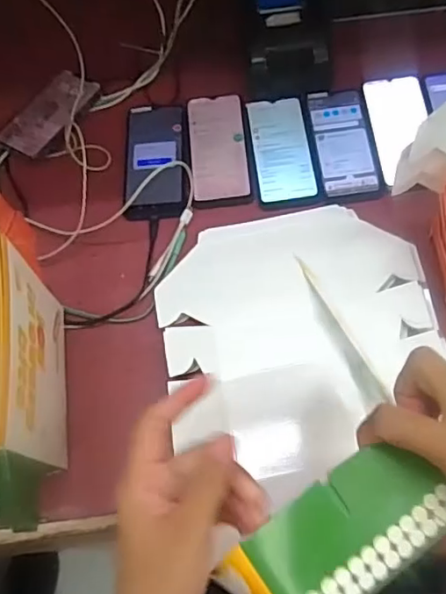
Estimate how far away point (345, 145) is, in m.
0.706
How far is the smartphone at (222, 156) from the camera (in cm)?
71.4
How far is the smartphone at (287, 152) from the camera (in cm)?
70.6
